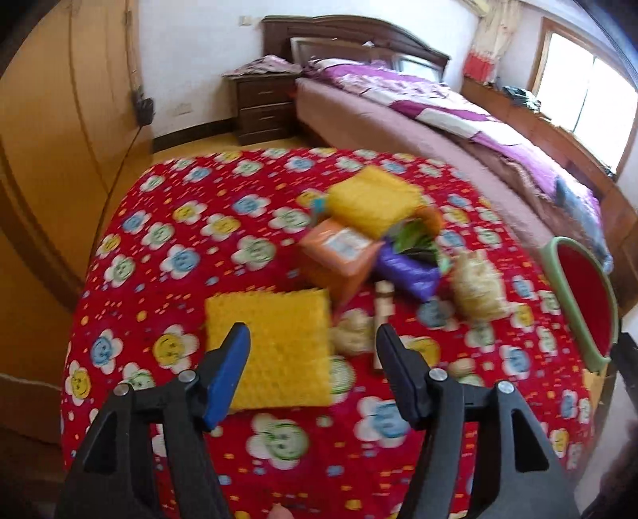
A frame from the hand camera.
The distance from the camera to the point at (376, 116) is 903 mm.
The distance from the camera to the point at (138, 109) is 901 mm.
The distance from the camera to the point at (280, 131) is 1555 mm.
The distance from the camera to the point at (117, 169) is 678 mm.
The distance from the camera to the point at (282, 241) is 233 mm.
